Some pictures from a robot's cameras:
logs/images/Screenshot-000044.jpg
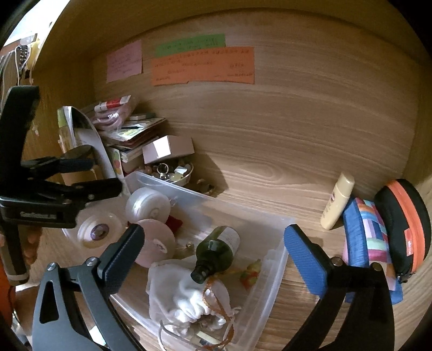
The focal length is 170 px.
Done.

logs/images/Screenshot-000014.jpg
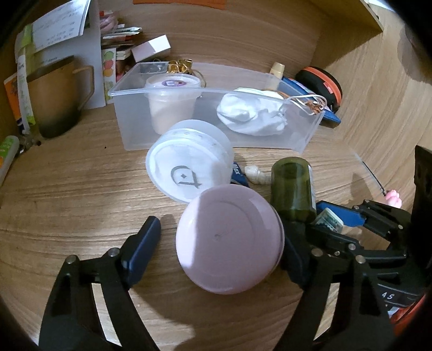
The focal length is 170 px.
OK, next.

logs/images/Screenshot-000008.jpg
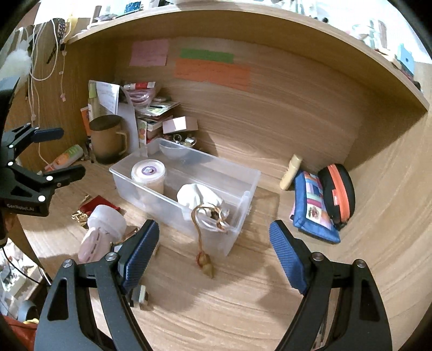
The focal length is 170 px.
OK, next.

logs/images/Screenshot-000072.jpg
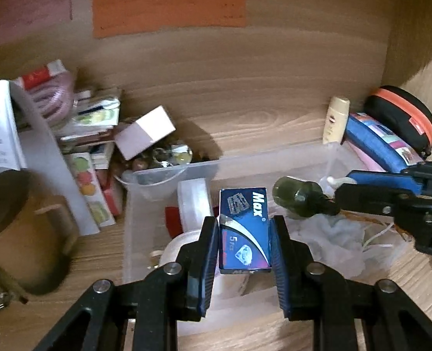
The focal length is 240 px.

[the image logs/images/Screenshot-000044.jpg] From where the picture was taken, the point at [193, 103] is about 28.3 cm away.
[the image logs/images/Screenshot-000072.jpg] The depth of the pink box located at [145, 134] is 26.9 cm.
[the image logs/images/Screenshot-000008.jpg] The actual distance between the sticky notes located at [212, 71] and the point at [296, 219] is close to 39.4 cm.
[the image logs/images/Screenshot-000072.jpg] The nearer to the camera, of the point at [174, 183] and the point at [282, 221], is the point at [282, 221].
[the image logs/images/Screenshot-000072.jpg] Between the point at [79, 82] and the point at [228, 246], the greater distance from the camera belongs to the point at [79, 82].
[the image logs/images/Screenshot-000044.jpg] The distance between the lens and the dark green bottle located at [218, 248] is 15.8 cm.
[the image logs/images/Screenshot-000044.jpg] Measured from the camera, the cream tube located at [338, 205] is 20.6 cm away.
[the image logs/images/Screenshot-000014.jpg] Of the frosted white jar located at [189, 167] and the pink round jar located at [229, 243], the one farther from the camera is the frosted white jar.
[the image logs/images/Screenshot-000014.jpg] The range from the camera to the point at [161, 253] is 10.7 cm.
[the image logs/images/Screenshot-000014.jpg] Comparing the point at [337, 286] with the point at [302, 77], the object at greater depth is the point at [302, 77].
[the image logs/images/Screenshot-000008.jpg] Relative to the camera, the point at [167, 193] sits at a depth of 35.1 cm.
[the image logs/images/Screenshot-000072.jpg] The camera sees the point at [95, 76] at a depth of 27.4 cm.
